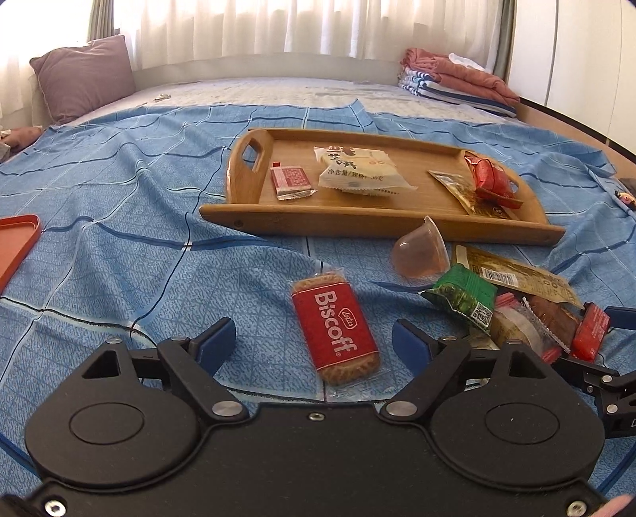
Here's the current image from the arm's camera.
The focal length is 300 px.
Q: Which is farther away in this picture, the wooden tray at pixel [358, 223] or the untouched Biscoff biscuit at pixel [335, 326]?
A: The wooden tray.
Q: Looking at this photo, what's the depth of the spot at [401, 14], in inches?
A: 47.1 in.
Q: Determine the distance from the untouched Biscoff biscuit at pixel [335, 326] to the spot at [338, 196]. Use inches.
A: 6.4 in.
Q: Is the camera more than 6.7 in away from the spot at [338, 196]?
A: Yep.
